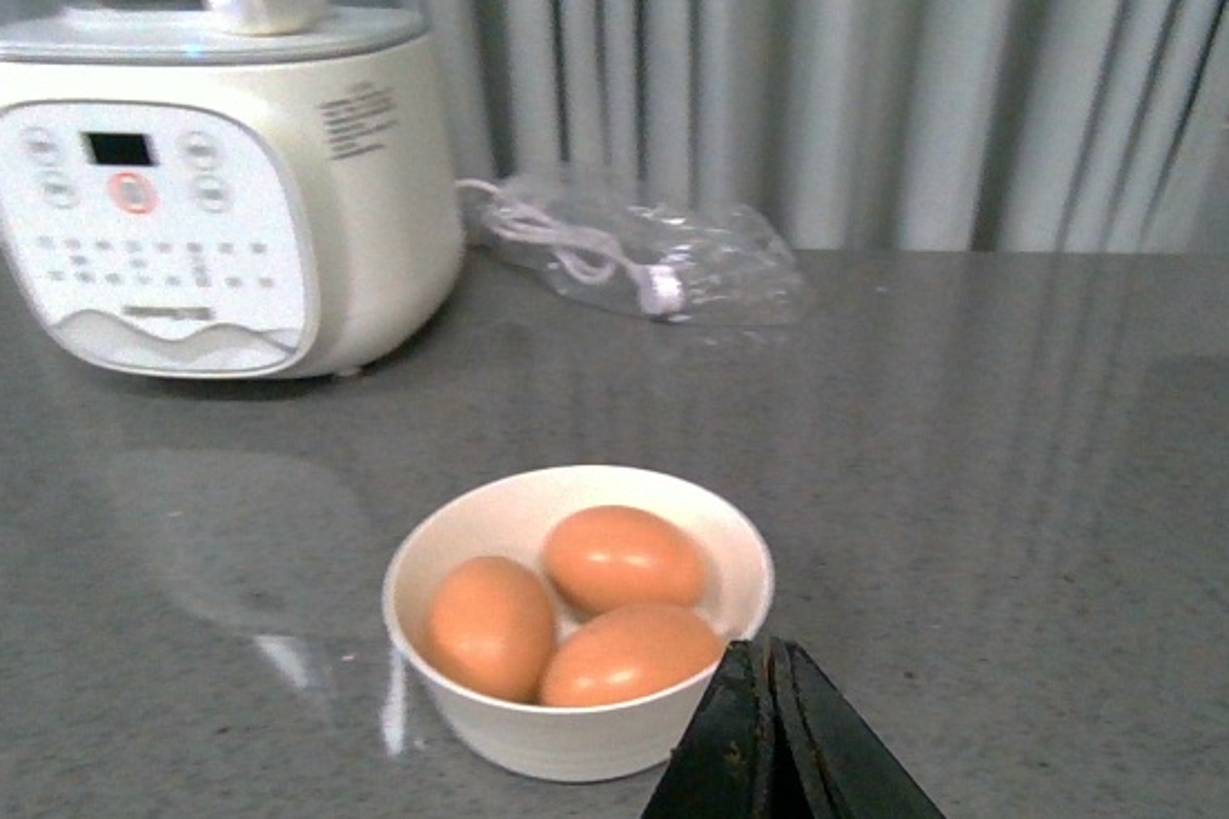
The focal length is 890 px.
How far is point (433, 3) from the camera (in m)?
0.583
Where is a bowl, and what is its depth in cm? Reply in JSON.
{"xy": [506, 517], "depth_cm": 31.6}
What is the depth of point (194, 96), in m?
0.376
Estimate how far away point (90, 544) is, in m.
0.363
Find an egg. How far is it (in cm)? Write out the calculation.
Location: (635, 650)
Edge pixels: (541, 682), (710, 626)
Apparent span = sqrt((710 - 541)**2 + (682 - 626)**2) = 178 px
Real span ~ 5.3 cm
Distance from the camera = focal length * real span / apparent span = 890 * 5.3 / 178 = 26.5 cm
